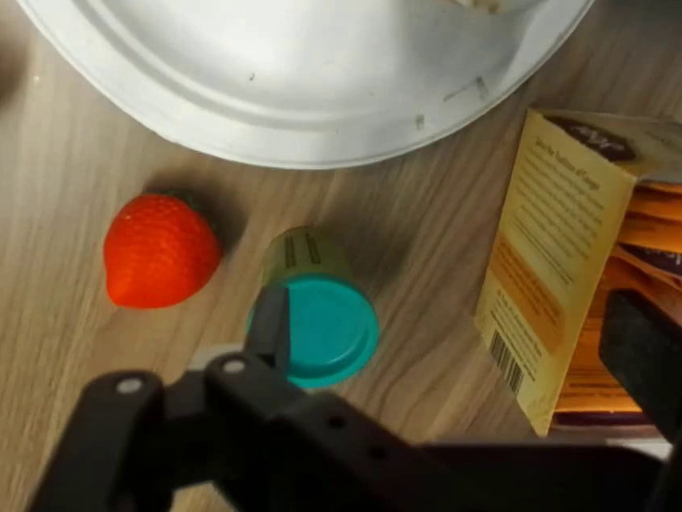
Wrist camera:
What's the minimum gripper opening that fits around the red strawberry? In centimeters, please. 4.3
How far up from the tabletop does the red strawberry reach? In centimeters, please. 4.5
